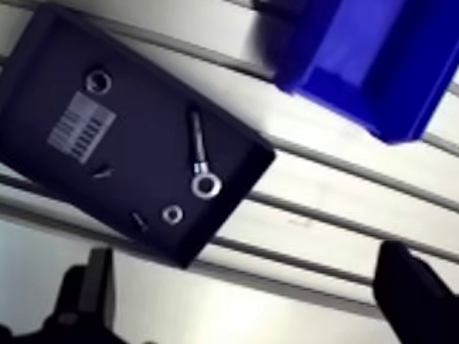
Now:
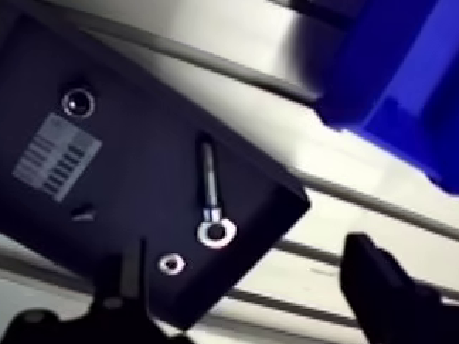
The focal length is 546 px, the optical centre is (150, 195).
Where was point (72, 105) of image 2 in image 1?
[94, 85]
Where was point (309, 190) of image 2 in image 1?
[278, 151]
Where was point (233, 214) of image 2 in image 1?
[218, 169]
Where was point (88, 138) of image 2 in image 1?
[105, 111]
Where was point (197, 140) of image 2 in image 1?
[187, 110]
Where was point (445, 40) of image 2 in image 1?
[376, 26]
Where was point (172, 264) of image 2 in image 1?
[173, 214]
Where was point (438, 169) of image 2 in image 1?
[374, 123]
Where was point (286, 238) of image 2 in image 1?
[263, 191]
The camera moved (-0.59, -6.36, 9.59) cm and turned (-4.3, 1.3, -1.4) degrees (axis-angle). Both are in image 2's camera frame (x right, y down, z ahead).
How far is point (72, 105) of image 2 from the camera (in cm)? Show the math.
Same point in image 1: (94, 85)
Lens distortion: small
Corrected for the turn = (94, 85) rotated by (4.3, -1.3, 1.4) degrees = (84, 40)
Shift in y = 40 − 105 = -65 px
Pixels from centre = 40 − 195 = -155 px
Depth = (focal length × move down − pixels from centre × move ahead) ÷ shift = (546 × (-6.36) − (-155) × 9.59) ÷ (-65) = (-3472.56 − (-1486.45)) ÷ (-65) = -1986.11 ÷ (-65) = 30.6 cm
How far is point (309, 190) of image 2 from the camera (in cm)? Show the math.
Same point in image 1: (278, 151)
Lens distortion: too large to triangulate
Depth ≈ 34.0 cm
